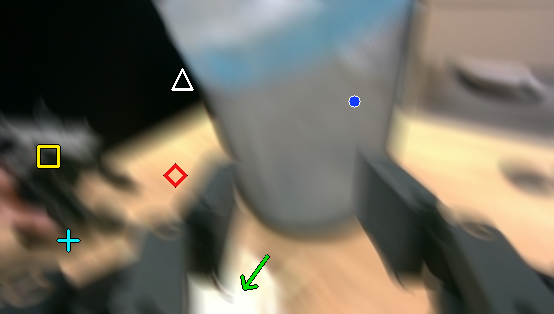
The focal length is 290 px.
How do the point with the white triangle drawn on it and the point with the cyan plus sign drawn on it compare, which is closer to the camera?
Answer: The point with the cyan plus sign drawn on it.
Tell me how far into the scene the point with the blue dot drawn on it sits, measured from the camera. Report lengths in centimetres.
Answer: Roughly 22.1 cm.
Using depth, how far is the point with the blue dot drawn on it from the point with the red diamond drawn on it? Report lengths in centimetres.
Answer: Roughly 32.4 cm.
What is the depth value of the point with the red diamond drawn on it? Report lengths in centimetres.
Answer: Roughly 44.7 cm.
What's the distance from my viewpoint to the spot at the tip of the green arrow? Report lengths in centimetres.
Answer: Roughly 27.6 cm.
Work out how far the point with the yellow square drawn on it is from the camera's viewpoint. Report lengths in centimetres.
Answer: Roughly 31.1 cm.
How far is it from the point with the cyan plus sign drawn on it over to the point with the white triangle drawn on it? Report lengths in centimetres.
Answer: Roughly 126.6 cm.
